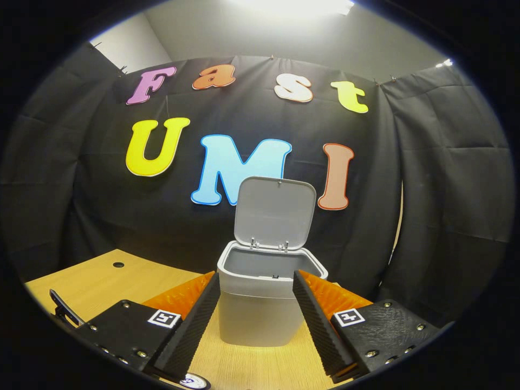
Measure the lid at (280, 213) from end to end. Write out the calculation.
True size ≈ 19.9 cm
Edge pixels: (236, 208), (311, 218)
Size in the image = √((311 - 236)² + (218 - 208)²) = 76 px
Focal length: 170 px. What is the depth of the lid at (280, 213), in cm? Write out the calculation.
Depth = focal length · true size / size in the image = 170 · 19.9 / 76 = 44.5 cm
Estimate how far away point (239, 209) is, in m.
0.43
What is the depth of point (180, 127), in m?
0.61
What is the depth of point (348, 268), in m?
0.68
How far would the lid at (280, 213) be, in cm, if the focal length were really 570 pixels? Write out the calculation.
Depth = focal length · true size / size in the image = 570 · 19.9 / 76 = 149.2 cm
